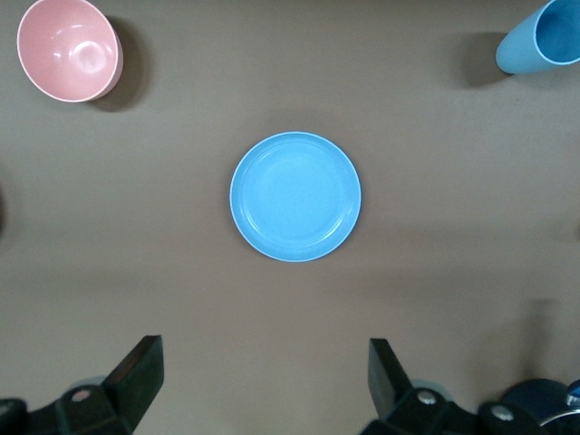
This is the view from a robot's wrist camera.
<question>How far is the blue plate at [296, 197] laterally from where the fingertips are (cm)? Number only. Use signs: + is right.</question>
<answer>+2</answer>
